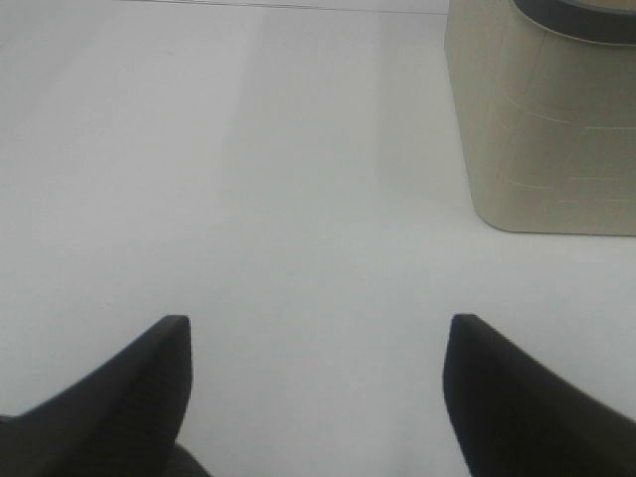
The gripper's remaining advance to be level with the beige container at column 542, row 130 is 23.2 centimetres.
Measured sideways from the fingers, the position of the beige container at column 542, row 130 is 15.6 centimetres right.
